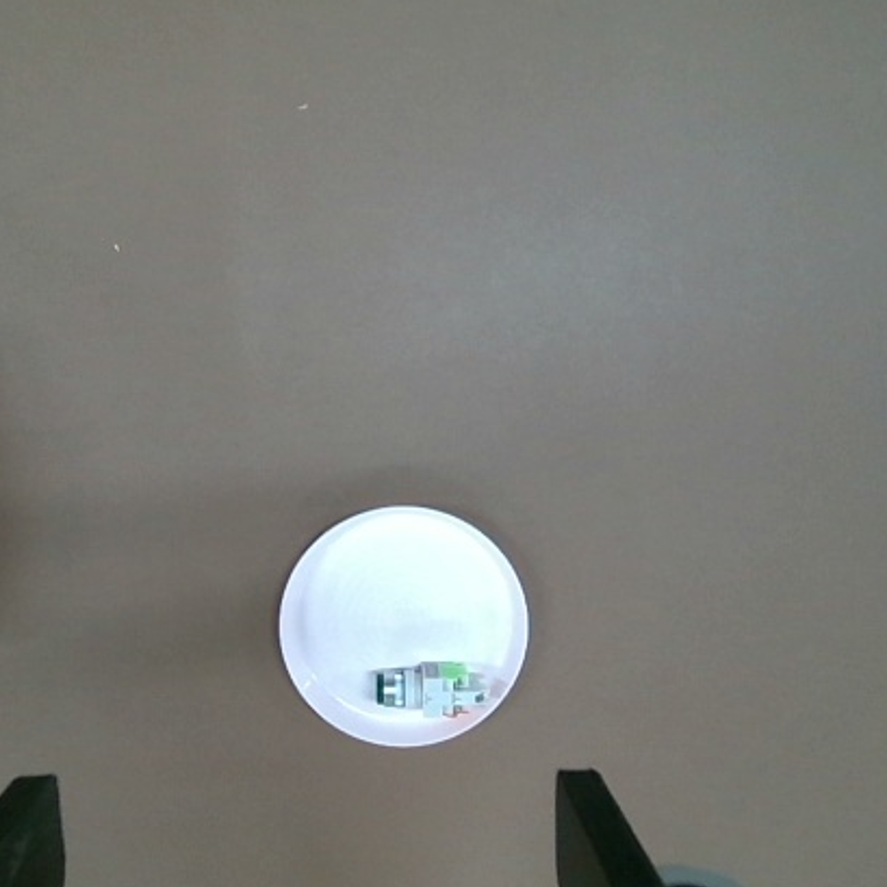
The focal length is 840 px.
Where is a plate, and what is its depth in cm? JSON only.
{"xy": [400, 586], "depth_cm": 63.1}
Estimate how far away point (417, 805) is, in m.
0.658
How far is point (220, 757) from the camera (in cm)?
65.8
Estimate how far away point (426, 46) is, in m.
0.582
